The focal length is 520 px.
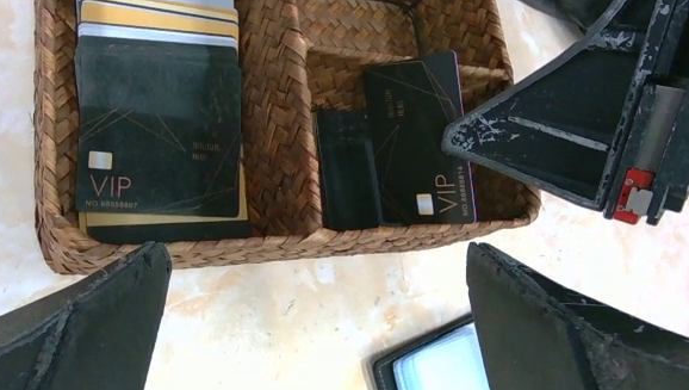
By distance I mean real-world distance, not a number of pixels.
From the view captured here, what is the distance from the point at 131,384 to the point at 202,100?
7.49 inches

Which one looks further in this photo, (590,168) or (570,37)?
(570,37)

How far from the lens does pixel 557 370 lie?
96 millimetres

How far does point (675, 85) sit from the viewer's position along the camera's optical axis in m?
0.177

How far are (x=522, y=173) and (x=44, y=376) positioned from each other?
0.633 feet

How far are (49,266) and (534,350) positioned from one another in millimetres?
218

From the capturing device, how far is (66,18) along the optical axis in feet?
0.834

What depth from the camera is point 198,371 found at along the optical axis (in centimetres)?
26.4

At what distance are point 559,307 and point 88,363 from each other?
0.090m

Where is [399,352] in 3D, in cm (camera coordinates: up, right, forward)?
(-9.8, 3.4, 32.5)

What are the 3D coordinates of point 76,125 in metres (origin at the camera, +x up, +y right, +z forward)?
(0.035, -0.136, 0.252)

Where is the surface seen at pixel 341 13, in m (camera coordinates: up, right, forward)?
(0.130, -0.003, 0.368)

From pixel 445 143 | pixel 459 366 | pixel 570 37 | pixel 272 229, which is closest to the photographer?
pixel 445 143

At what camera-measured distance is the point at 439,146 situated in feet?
0.858

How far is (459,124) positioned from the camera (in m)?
0.241

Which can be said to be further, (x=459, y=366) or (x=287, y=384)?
(x=459, y=366)

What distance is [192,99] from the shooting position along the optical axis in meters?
0.277

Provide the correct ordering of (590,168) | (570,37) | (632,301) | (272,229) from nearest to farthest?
(590,168), (272,229), (632,301), (570,37)

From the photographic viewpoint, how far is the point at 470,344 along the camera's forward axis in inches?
13.84

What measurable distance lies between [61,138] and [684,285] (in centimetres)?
56.5

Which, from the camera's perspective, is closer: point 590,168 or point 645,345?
point 645,345

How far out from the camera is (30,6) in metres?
0.258

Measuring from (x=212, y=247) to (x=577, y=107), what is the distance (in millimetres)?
157
